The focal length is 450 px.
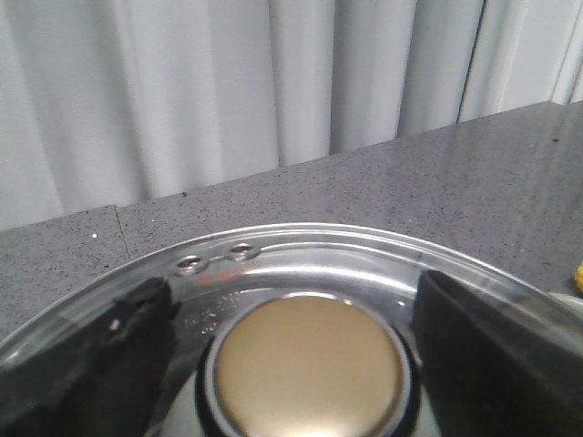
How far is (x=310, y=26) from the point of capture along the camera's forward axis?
491 mm

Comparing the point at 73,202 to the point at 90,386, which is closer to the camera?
the point at 90,386

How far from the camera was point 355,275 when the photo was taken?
0.214 m

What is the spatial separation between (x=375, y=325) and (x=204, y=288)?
0.126 metres

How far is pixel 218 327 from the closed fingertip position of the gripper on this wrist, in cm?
10.8

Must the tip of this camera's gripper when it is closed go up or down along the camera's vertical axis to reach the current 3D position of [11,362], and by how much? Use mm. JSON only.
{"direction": "down", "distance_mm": 20}

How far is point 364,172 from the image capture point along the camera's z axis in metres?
0.548

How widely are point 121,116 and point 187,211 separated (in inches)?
4.61

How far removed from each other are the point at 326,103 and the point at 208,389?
492mm

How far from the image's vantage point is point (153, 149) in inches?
19.35

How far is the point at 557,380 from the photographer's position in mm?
66

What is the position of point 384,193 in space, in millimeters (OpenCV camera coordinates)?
(105, -8, 508)

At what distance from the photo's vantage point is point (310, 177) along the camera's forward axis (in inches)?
21.29

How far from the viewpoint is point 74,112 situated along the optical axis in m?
0.428

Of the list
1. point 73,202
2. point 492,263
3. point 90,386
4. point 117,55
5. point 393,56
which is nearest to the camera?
point 90,386

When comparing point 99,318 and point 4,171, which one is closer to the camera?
point 99,318

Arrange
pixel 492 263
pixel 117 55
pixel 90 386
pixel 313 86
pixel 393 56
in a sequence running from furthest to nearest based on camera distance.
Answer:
pixel 393 56 > pixel 313 86 > pixel 117 55 > pixel 492 263 > pixel 90 386

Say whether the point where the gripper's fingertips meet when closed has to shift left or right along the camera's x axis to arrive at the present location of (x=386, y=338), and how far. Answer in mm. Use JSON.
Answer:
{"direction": "right", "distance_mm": 20}

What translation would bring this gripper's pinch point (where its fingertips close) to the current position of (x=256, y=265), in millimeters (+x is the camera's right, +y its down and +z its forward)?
(-17, -2, 98)

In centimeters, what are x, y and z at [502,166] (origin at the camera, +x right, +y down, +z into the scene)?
(25.9, -4.2, 55.8)

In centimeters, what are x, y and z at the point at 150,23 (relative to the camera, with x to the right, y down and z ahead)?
(-13.1, -16.4, 42.0)

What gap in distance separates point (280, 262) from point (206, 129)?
1.010ft

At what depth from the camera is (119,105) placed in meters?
0.456

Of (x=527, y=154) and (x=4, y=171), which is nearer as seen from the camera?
(x=4, y=171)

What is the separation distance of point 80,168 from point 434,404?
0.436 m

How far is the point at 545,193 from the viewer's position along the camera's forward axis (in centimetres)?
50.5

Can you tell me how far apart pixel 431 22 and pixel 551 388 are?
0.603 m
